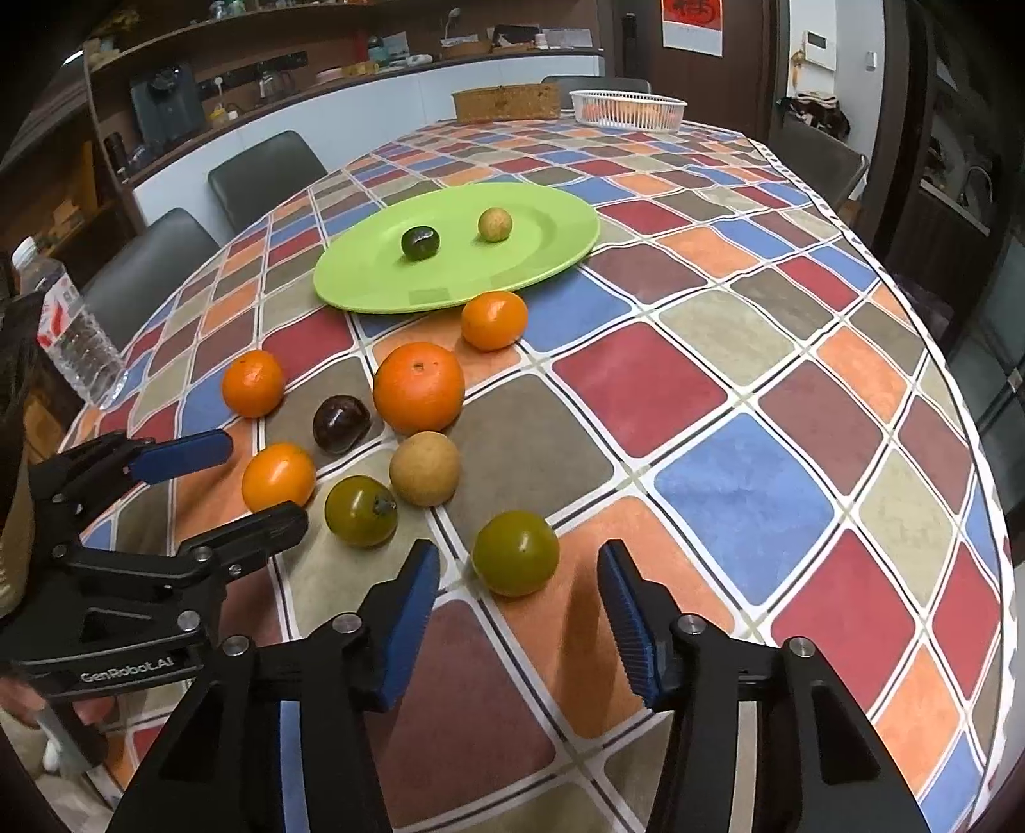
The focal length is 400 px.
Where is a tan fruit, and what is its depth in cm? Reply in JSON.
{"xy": [425, 464], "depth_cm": 13.9}
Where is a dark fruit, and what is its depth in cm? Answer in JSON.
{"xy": [343, 418], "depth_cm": 16.2}
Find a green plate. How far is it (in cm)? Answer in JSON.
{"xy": [364, 273], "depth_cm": 26.1}
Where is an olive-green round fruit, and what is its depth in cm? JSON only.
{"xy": [360, 510], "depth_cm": 13.1}
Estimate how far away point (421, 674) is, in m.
0.116
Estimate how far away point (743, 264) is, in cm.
24.7
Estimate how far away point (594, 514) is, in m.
0.146
